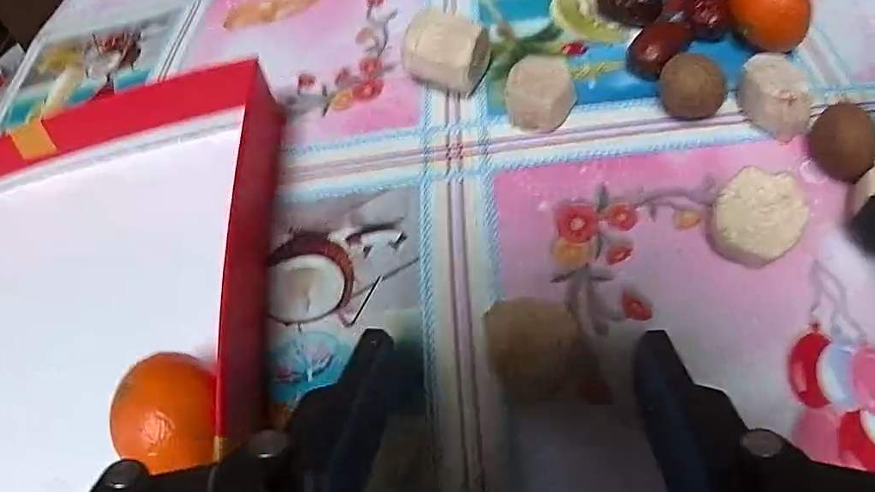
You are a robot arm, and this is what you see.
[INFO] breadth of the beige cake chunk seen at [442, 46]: 29 mm.
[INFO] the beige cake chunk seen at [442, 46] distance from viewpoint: 166 mm.
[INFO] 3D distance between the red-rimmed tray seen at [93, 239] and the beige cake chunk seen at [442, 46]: 148 mm.
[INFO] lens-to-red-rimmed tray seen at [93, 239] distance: 150 mm.
